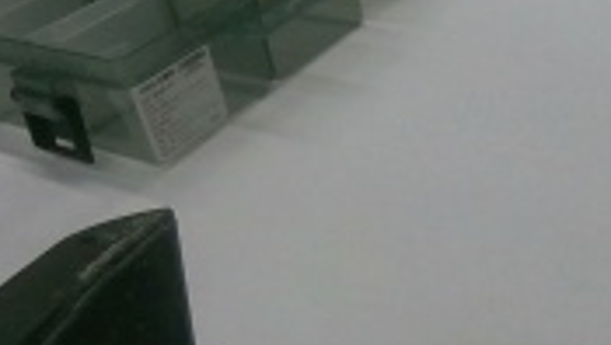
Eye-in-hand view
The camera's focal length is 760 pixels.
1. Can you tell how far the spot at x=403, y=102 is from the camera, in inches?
About 11.6 inches
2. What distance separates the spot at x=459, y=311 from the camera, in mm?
About 196 millimetres
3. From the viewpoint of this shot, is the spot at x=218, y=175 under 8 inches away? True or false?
False
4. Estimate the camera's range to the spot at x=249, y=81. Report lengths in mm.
About 304 millimetres
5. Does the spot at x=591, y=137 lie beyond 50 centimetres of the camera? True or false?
False
